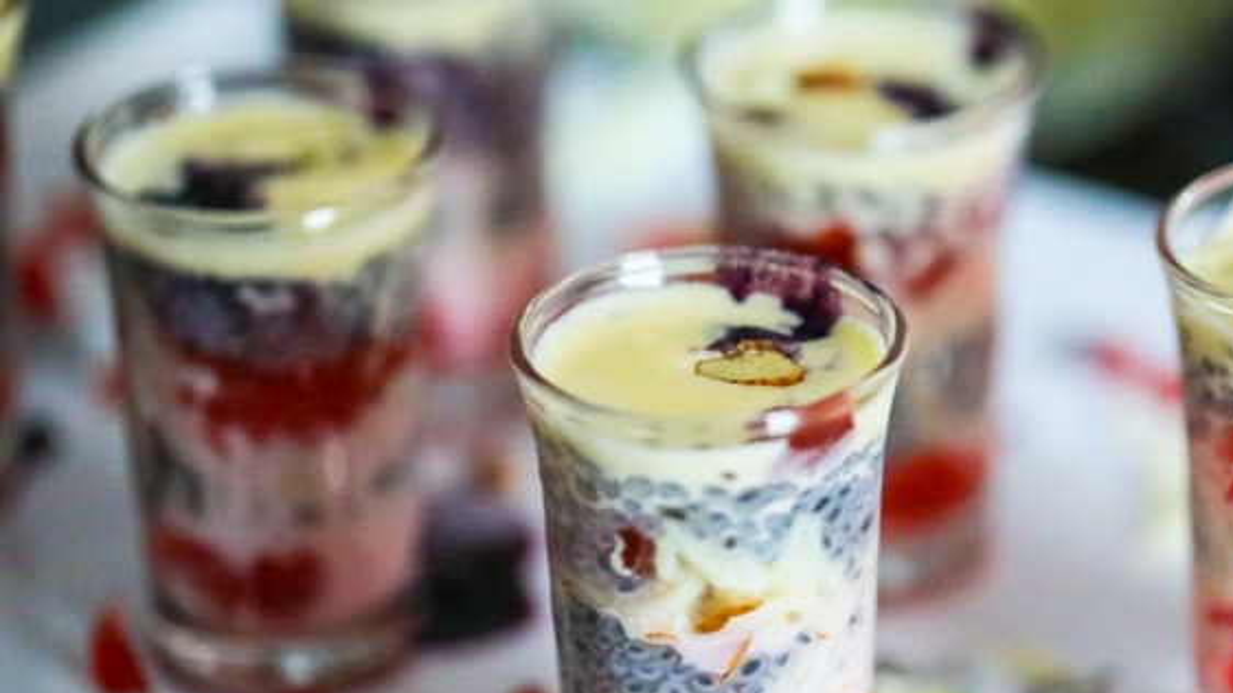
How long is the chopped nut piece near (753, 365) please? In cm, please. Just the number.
1.3
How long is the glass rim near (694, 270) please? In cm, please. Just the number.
4.8
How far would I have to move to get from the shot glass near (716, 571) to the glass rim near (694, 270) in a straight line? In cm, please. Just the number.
4.6
